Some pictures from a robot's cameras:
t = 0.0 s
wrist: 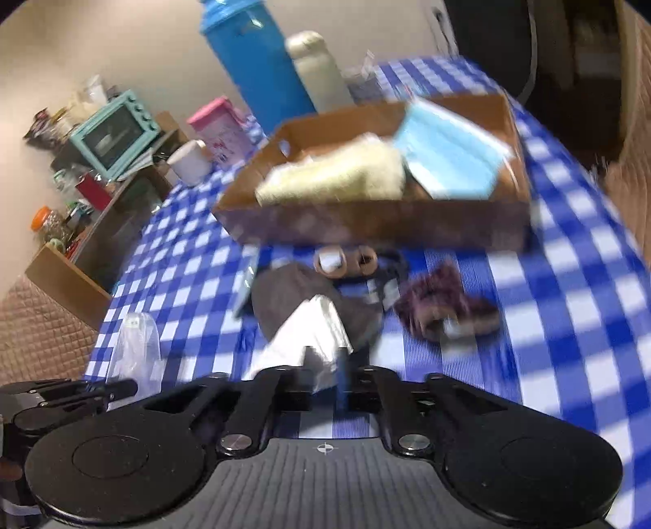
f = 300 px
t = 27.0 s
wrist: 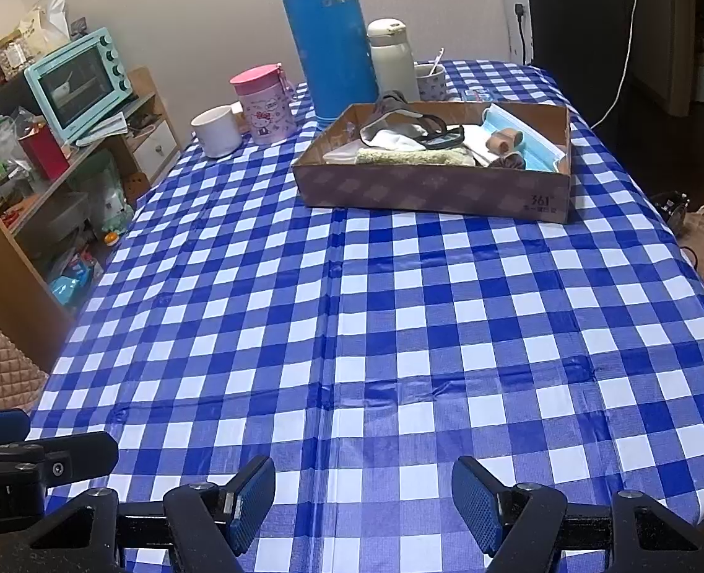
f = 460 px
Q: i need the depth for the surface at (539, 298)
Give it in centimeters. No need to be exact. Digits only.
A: 41
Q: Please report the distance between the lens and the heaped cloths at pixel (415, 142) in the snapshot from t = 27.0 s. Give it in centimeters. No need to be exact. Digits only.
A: 56
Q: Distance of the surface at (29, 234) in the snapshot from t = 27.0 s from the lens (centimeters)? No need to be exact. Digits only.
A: 115
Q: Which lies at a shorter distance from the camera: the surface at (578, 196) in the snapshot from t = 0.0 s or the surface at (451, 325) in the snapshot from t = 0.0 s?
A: surface at (451, 325) in the snapshot from t = 0.0 s
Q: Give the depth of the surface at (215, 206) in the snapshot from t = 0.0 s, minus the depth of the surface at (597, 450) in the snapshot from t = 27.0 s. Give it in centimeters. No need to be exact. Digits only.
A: 6
